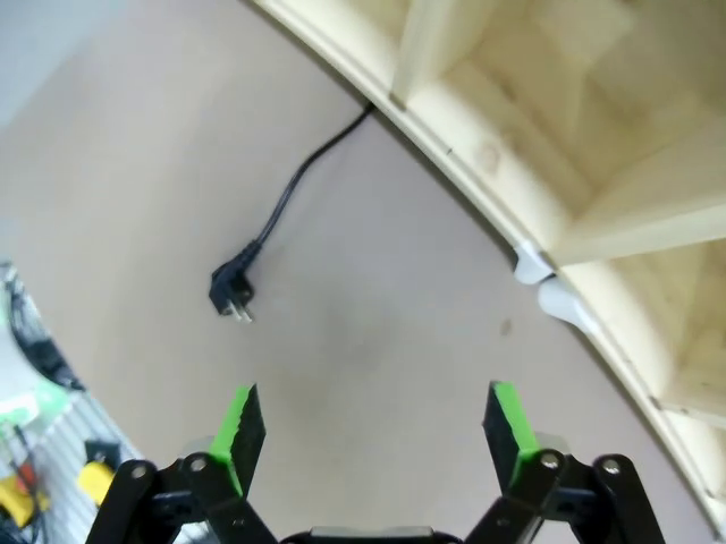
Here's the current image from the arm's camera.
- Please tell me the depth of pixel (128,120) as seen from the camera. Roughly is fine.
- I'd say 37 cm.
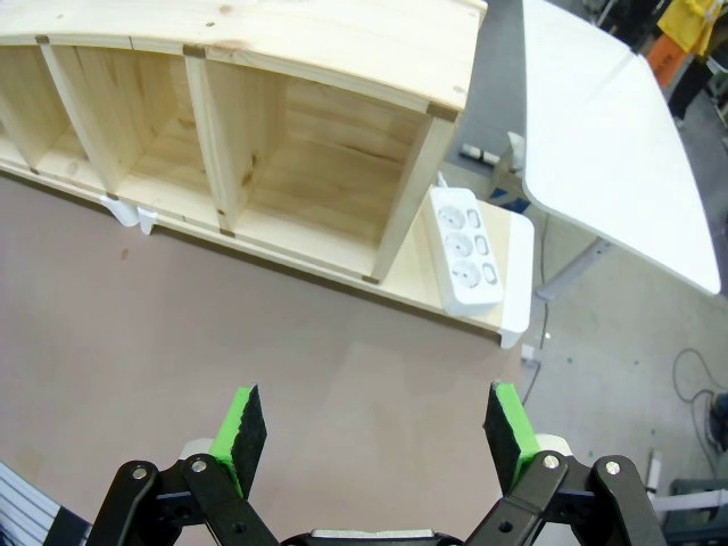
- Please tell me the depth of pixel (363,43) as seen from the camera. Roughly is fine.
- I'd say 28 cm.
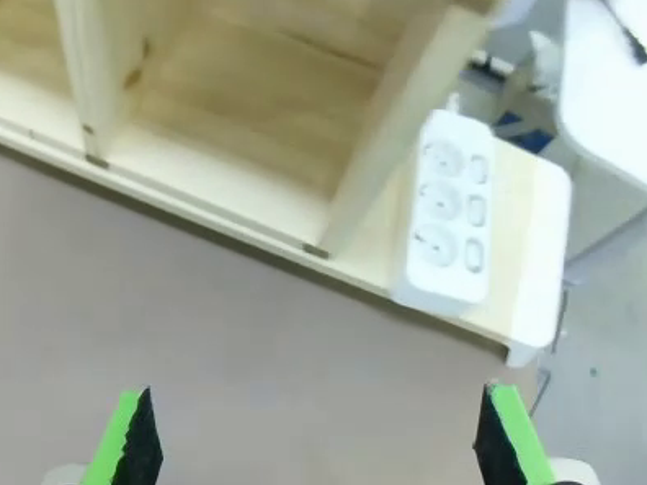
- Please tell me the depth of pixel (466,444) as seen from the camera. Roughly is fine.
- I'd say 49 cm.
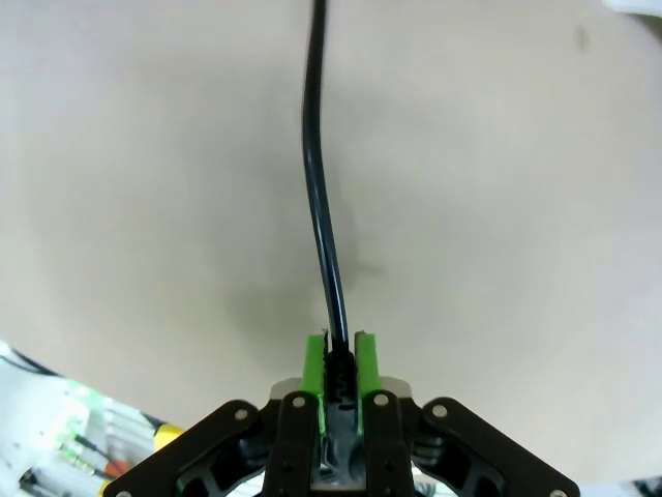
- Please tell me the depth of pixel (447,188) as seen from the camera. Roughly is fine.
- I'd say 20 cm.
